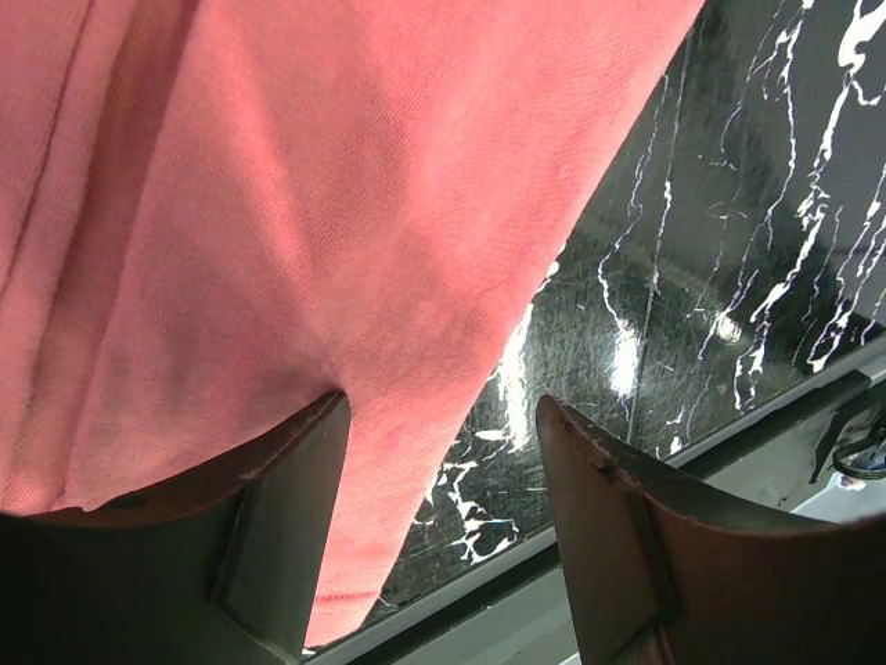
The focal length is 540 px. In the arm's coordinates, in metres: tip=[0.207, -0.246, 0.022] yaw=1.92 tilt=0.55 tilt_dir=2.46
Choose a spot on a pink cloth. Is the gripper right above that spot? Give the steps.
Pink cloth: at (272, 204)
Going straight down, the gripper lands at: (417, 381)
Gap right in the image ≈ -0.032 m
Gap up in the image ≈ 0.058 m
Image right, in the arm's axes = (cos(yaw), sin(yaw)) = (cos(1.92), sin(1.92)) = (-0.342, 0.940)
Image up, in the arm's axes = (-sin(yaw), cos(yaw)) = (-0.940, -0.342)
Move = gap right × image right + gap up × image up = -0.032 × (-0.342, 0.940) + 0.058 × (-0.940, -0.342) = (-0.044, -0.050) m
New position = tip + move = (0.207, -0.246) + (-0.044, -0.050) = (0.163, -0.296) m
Length of the move = √((-0.044)² + (-0.050)²) = 0.067 m
Lined up (within 0.02 m)? 0.067 ≥ 0.02, so no
